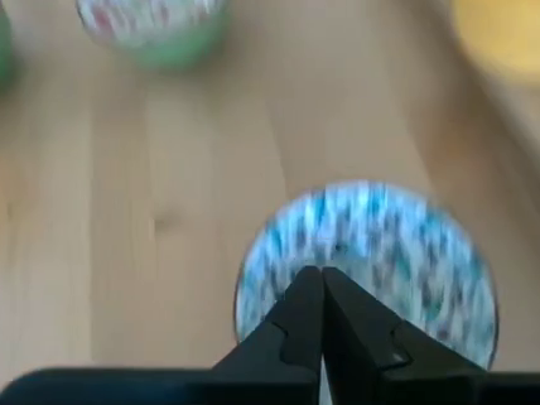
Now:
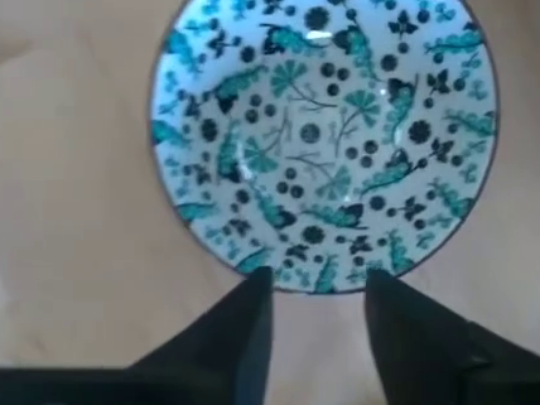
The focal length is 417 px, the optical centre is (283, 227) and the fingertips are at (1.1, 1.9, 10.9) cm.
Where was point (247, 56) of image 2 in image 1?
[320, 252]
